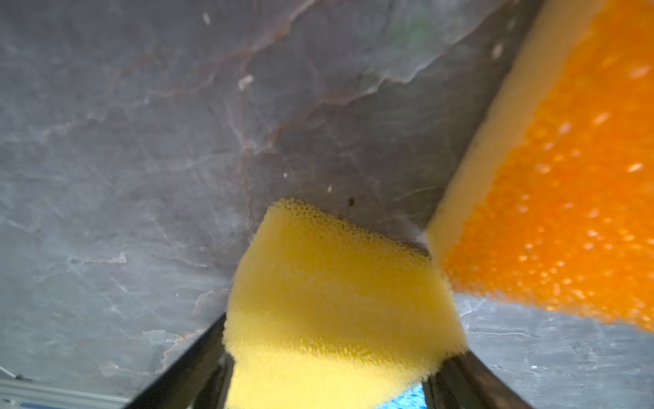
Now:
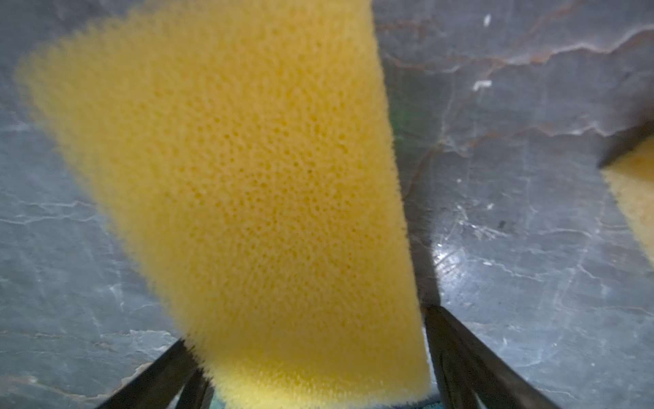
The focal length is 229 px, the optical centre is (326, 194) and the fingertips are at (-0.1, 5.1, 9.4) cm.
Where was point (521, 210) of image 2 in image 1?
[362, 183]
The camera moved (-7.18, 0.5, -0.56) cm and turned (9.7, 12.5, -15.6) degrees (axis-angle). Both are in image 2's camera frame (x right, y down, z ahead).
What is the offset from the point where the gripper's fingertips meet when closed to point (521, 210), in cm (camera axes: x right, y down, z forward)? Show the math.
In image 1: (362, 183)
Lens distortion: small
Corrected for the turn = (362, 183) rotated by (-9.7, -12.5, 15.6) degrees = (309, 225)
Shift in x = 309 − 521 = -212 px
Pixels from centre = 309 − 326 = -17 px
Depth = (focal length × move right − pixels from centre × move ahead) / shift = (229 × (-7.18) − (-17) × (-0.56)) / (-212) = (-1644.22 − 9.52) / (-212) = -1653.74 / (-212) = 7.8 cm
Right of the camera = (x − centre x) × depth / focal length = (521 − 326) × 7.8 / 229 = 6.6 cm
Down from the camera = (y − centre y) × depth / focal length = (210 − 194) × 7.8 / 229 = 0.5 cm
Offset = (right, down, depth) − fingertips = (6.6, 0.5, 7.8) − (-0.1, 5.1, 9.4) = (6.7, -4.6, -1.6) cm
Is that point where the fingertips would close? no
